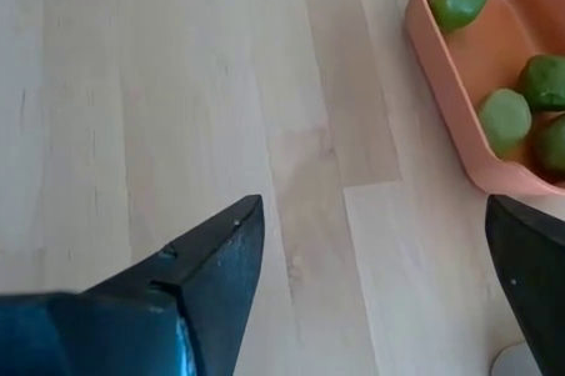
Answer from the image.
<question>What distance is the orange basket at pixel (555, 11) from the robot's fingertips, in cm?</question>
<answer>approximately 31.8 centimetres</answer>
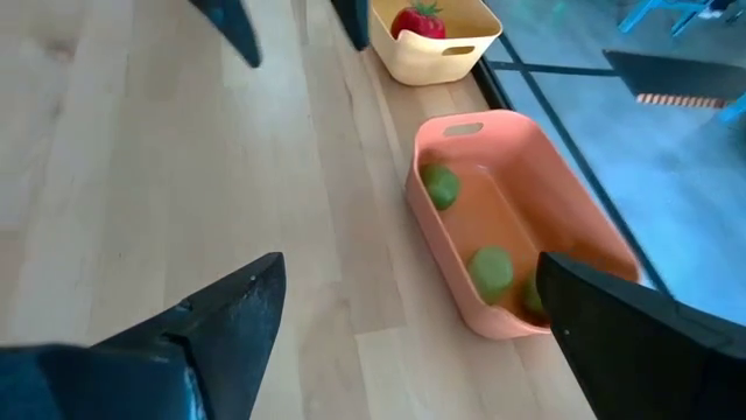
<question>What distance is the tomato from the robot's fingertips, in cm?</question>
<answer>approximately 43.5 centimetres</answer>
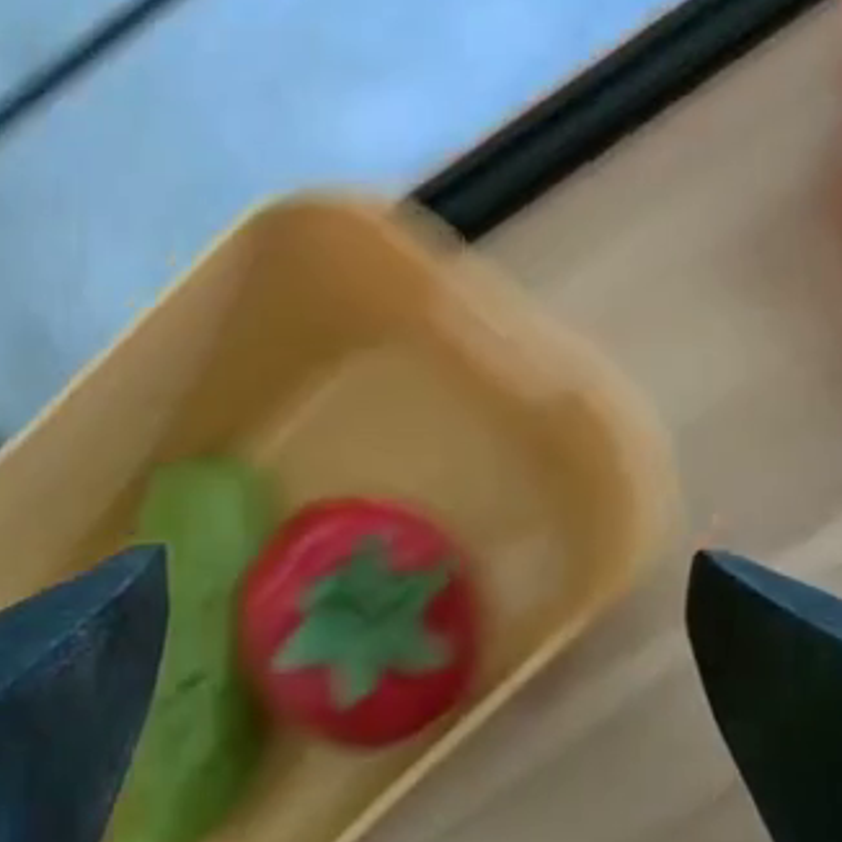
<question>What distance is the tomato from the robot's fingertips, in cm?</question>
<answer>approximately 11.2 centimetres</answer>
